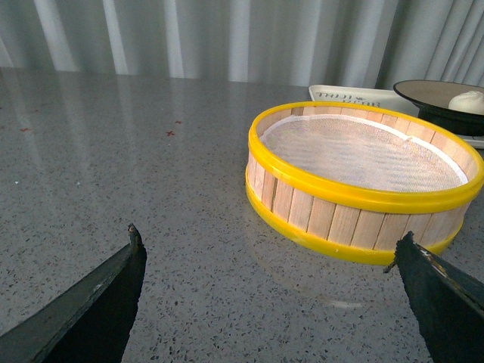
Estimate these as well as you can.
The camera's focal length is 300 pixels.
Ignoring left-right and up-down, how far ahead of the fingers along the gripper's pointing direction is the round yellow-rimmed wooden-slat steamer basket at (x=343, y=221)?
roughly 10.6 cm
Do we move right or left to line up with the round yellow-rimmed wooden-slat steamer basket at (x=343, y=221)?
right
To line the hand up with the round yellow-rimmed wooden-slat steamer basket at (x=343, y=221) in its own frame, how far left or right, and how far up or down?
right by 6.8 cm; down by 6.7 cm
